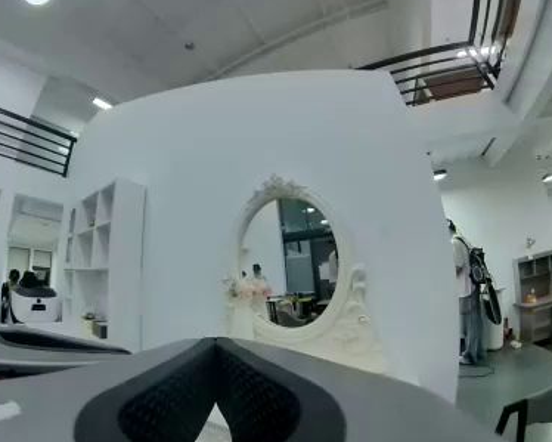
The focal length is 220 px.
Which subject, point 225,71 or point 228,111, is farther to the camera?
point 225,71

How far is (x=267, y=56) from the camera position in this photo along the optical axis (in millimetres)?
4257

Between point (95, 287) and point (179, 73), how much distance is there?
4.781 m

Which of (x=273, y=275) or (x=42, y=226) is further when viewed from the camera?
(x=42, y=226)

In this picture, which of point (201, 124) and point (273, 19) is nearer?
point (201, 124)

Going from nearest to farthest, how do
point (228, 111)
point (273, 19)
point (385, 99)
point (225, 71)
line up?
point (385, 99) → point (228, 111) → point (273, 19) → point (225, 71)

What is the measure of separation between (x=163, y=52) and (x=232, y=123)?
13.499ft

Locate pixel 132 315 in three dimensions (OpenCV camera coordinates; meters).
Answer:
(-0.906, 0.630, 1.174)

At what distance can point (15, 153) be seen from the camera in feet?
6.094

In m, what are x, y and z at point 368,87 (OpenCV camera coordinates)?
(0.461, -0.618, 0.982)

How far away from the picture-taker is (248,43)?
13.037 feet

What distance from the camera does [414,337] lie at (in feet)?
2.343

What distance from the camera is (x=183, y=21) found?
3.105 metres

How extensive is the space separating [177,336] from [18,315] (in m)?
2.050

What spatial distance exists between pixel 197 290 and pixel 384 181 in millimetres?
1012

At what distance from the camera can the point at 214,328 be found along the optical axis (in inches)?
39.25

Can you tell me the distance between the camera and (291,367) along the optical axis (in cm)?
7.3

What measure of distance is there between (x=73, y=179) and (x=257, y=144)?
10.294 ft

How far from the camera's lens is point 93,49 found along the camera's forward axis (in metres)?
2.671

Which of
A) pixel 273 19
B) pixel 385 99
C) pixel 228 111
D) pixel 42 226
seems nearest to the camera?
pixel 385 99

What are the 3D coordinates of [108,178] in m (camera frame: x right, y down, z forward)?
(-1.666, -0.455, 1.814)

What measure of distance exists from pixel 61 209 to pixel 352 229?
398.0cm

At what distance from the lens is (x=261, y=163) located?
1096mm
